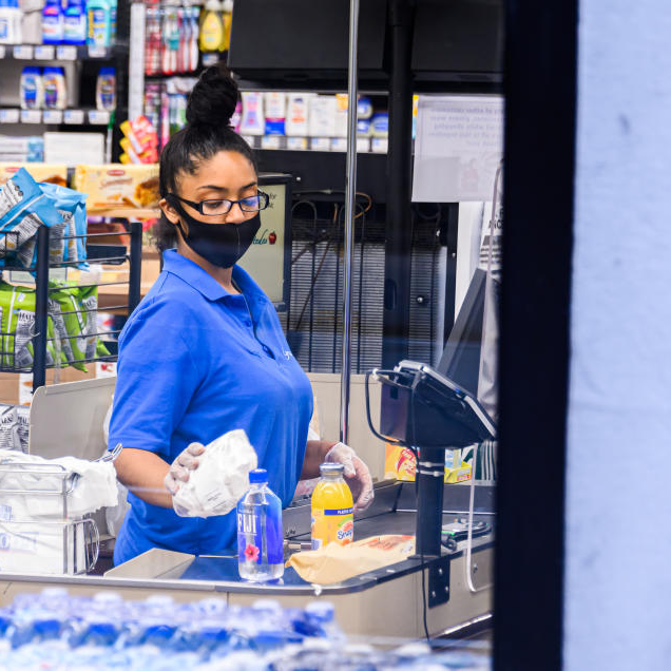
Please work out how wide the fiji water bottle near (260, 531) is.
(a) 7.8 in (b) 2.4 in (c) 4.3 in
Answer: b
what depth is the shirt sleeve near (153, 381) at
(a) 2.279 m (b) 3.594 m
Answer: a
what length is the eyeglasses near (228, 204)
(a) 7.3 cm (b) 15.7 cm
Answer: b
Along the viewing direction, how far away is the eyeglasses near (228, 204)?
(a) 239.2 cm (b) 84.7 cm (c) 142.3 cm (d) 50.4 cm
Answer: a
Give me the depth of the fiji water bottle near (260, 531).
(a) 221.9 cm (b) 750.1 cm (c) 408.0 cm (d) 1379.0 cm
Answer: a
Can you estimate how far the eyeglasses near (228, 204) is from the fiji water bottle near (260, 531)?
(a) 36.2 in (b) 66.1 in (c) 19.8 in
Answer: c
